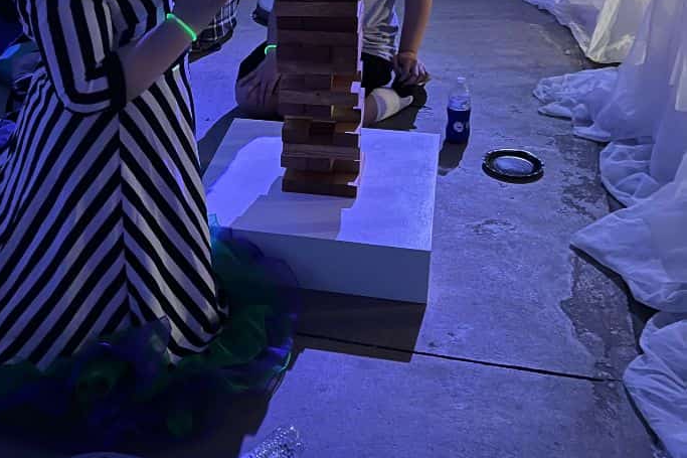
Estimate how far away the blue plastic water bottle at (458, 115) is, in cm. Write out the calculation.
Edges: (460, 77), (457, 145)
Actual size ≈ 21.4 cm
Size in pixels = √((460 - 457)² + (145 - 77)²) = 68 px
Focal length ≈ 900 px
Distance = focal length · actual size / size in pixels = 900 · 21.4 / 68 = 283.2 cm
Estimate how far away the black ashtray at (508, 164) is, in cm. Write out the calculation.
Edges: (482, 163), (544, 169)
Actual size ≈ 18.6 cm
Size in pixels = √((544 - 482)² + (169 - 163)²) = 62 px
Distance = focal length · actual size / size in pixels = 900 · 18.6 / 62 = 270.0 cm
